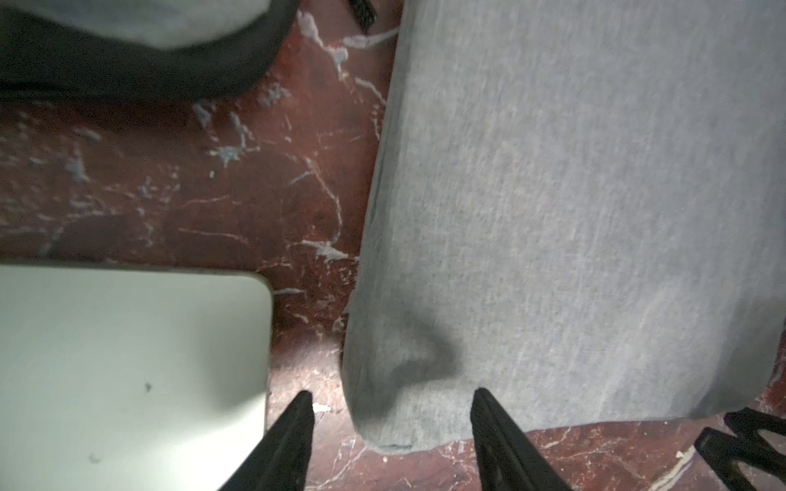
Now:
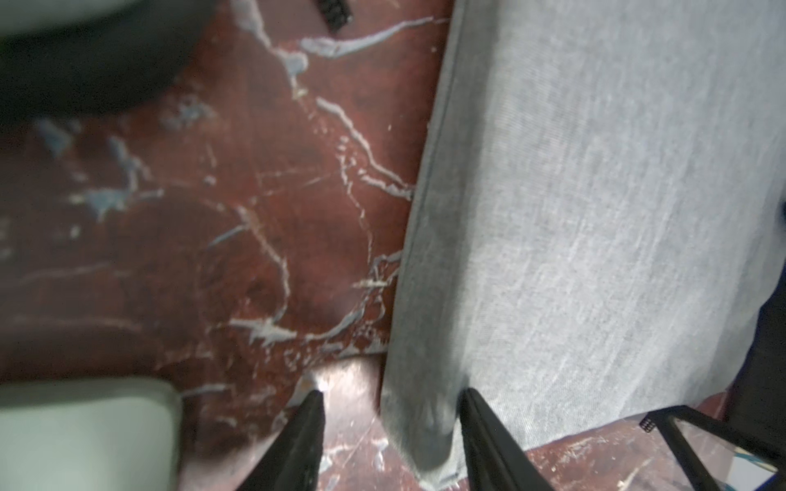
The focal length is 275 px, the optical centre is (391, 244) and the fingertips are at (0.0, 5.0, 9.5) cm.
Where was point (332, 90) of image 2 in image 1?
[365, 71]
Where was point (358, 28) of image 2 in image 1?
[382, 25]
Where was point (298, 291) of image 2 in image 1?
[348, 222]
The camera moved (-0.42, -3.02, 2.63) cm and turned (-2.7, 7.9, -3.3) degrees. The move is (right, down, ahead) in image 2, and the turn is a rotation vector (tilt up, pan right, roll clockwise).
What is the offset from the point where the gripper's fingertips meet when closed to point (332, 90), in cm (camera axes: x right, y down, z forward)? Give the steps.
Same point in image 1: (365, 71)
Lens distortion: small, but non-square pixels can throw off triangulation
Depth ~ 8.3 cm
Right of the camera ~ -1.8 cm
Down from the camera ~ -4.4 cm
From the fingertips = (right, down, depth) - fingertips = (-1.8, -4.4, 8.3) - (0.0, 5.0, 9.5) = (-1.8, -9.4, -1.2) cm
Is that point where the fingertips would close? no
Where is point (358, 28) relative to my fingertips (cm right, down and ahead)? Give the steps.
Same point in image 1: (382, 25)
Lens distortion: small, but non-square pixels can throw off triangulation
Depth ~ 8.3 cm
Right of the camera ~ -1.0 cm
Down from the camera ~ -6.1 cm
From the fingertips = (right, down, depth) - fingertips = (-1.0, -6.1, 8.3) - (0.0, 5.0, 9.5) = (-1.0, -11.1, -1.2) cm
Is that point where the fingertips would close? no
